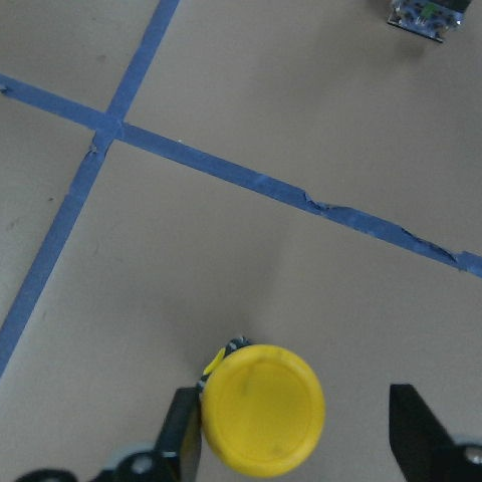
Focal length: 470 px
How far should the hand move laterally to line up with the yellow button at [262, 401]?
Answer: Left 1.1 cm
